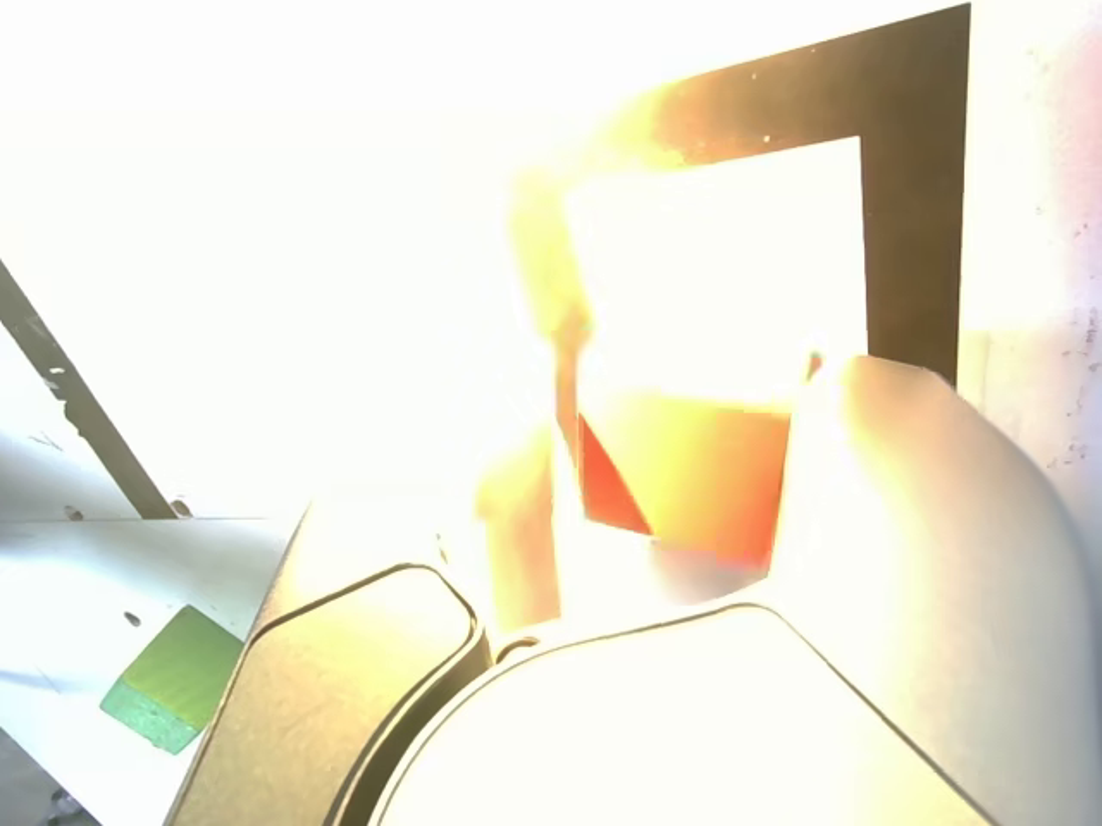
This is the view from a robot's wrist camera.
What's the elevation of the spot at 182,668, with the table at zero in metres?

About 0.023 meters.

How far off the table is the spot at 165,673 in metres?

About 0.028 meters.

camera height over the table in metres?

About 0.151 meters.

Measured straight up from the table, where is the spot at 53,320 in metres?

About 0.000 meters.

